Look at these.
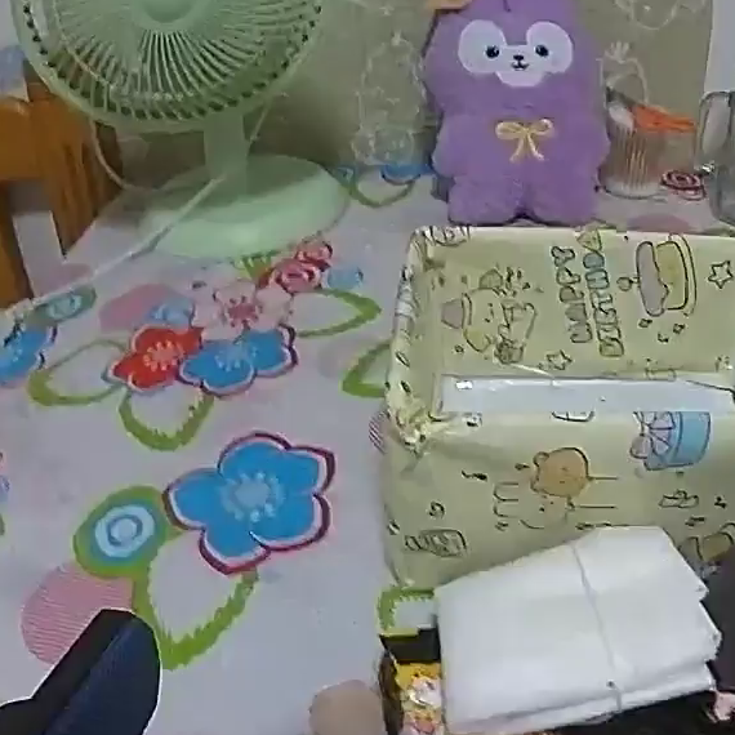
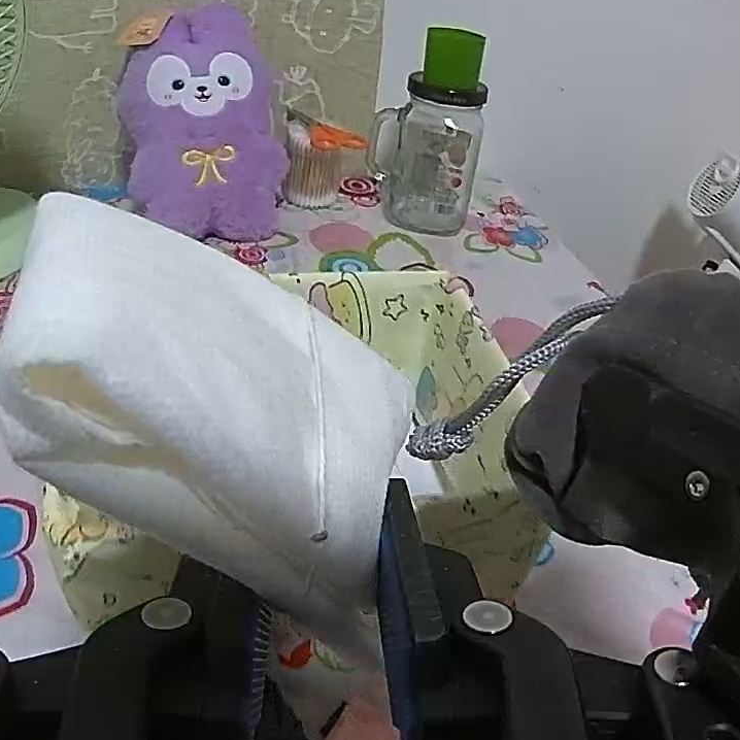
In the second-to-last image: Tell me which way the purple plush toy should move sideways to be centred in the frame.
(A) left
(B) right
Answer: A
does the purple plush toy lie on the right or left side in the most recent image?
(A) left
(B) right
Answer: A
